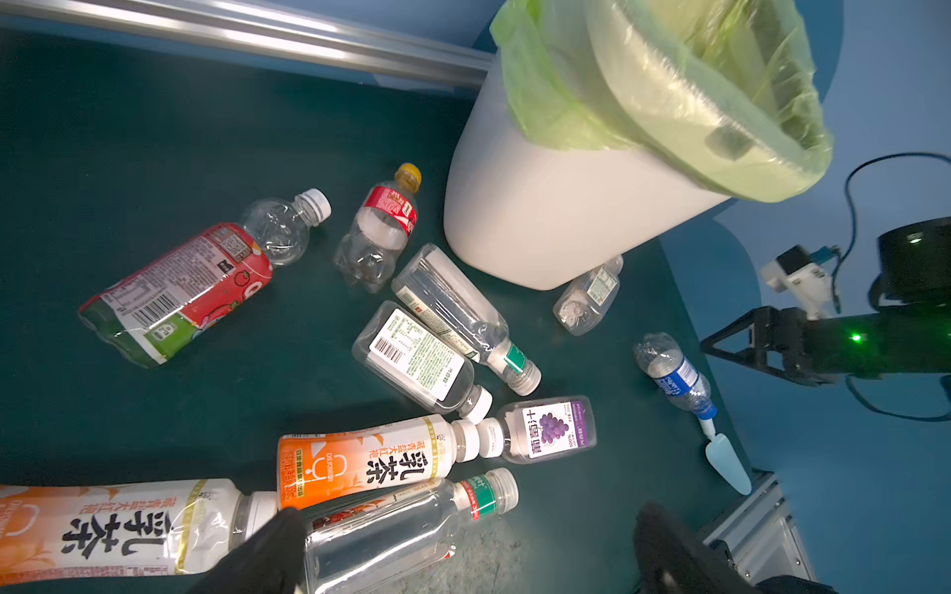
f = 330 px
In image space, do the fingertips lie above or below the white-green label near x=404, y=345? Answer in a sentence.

The fingertips appear below the white-green label near x=404, y=345 in the photo.

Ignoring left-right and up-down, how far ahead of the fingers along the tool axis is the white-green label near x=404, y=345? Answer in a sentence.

Along where the gripper points, the separation between its tips and the white-green label near x=404, y=345 is 23.5 cm.

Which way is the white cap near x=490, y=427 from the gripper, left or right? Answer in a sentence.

Relative to my fingers, the white cap near x=490, y=427 is on my right.

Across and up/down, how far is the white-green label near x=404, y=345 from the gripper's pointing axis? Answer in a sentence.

In the gripper's frame, pointing the fingers straight at the white-green label near x=404, y=345 calls for a shift of 6.4 cm to the left and 8.6 cm down.

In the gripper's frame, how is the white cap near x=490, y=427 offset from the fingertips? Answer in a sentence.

The TCP reaches the white cap near x=490, y=427 after a tool-frame translation of 2.5 cm to the right, 17.0 cm down and 21.2 cm forward.

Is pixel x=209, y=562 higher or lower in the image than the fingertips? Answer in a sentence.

Pixel x=209, y=562 is lower in the image.

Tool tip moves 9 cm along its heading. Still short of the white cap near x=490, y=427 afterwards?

Yes

